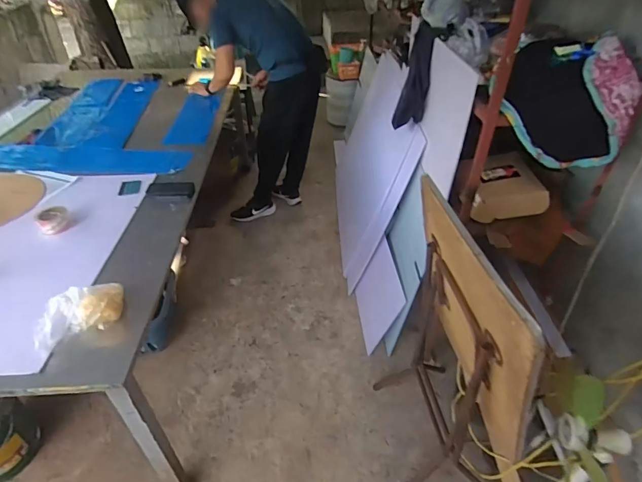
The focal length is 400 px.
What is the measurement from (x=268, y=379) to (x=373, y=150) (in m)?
1.321

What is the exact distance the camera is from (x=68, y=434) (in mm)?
1543

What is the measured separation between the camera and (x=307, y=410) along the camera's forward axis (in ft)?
5.204

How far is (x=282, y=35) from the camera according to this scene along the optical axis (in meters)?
2.143

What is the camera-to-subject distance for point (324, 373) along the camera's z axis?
174.5 cm

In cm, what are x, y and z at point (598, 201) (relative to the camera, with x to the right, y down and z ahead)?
(88.3, -12.5, 128.5)

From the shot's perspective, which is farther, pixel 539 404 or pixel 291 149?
pixel 291 149

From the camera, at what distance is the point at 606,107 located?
1.094 meters

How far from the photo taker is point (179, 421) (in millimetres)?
1601

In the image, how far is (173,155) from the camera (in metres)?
1.776

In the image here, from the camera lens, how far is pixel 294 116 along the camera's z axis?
2473 mm

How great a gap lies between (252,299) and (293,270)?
0.300 m

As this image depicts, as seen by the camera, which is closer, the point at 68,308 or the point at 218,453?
the point at 68,308

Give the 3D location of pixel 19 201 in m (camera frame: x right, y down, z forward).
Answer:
(-1.141, -0.150, 1.527)

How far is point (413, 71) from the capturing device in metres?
1.632

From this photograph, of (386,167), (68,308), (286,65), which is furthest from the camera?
(286,65)

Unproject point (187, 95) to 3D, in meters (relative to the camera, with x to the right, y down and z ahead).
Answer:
(-0.798, -0.868, 2.413)

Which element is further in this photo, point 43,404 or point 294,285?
point 294,285

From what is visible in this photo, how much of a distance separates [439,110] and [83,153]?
1.558 m

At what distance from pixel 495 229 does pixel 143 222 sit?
3.758 ft

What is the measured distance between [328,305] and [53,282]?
1.233m

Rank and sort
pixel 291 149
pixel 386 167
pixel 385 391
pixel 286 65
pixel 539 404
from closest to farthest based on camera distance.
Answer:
pixel 539 404, pixel 385 391, pixel 386 167, pixel 286 65, pixel 291 149

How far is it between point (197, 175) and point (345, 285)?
0.952 m
